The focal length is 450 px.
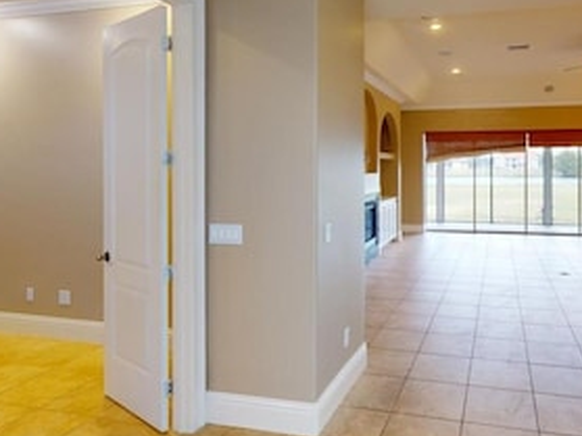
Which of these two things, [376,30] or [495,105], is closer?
[376,30]

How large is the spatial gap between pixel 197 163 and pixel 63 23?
2565 millimetres

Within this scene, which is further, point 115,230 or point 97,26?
point 97,26

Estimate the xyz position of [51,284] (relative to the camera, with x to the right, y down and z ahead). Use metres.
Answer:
(-1.97, 0.53, 4.73)

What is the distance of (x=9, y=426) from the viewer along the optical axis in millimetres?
3329

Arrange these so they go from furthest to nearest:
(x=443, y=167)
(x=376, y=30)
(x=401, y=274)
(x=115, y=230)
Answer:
(x=443, y=167), (x=401, y=274), (x=376, y=30), (x=115, y=230)

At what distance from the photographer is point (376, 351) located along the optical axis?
3825 mm

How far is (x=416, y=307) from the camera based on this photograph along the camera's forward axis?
4.87 meters

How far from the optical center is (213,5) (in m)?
2.71

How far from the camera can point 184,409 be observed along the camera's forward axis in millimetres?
2950

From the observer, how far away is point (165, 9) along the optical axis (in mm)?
2726

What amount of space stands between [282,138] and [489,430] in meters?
2.08

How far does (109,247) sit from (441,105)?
780 centimetres

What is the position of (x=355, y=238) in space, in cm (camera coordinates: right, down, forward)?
(52, 14, 330)

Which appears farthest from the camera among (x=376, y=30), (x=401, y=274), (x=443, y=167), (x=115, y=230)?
(x=443, y=167)

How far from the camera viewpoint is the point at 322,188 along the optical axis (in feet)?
8.74

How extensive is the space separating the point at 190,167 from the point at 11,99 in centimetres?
282

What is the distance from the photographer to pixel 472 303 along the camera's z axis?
4.86 metres

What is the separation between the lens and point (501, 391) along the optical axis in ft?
9.70

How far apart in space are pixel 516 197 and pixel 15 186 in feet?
29.1

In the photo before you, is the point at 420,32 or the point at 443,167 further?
the point at 443,167

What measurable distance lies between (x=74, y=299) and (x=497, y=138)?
7.97 meters

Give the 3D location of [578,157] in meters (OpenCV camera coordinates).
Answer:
(6.42, -1.31, 8.61)
